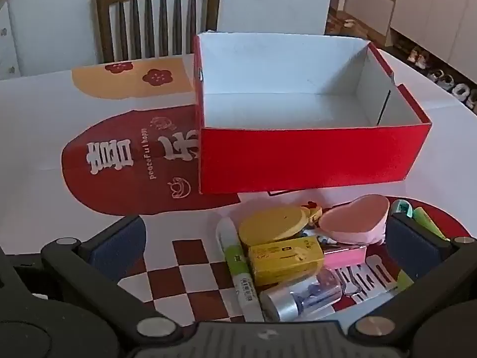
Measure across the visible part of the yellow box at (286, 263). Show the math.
True size ≈ 3.9 cm
Opposite edges: (282, 240), (290, 279)
Size in the image = √((290 - 282)² + (279 - 240)²) = 40 px
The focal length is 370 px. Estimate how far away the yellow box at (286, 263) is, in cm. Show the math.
Distance = focal length · true size / size in the image = 370 · 3.9 / 40 = 36.1 cm
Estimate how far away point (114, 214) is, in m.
0.390
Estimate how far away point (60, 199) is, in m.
0.391
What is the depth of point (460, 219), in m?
0.439
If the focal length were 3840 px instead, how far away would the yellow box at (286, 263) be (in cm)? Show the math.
Distance = focal length · true size / size in the image = 3840 · 3.9 / 40 = 374.4 cm
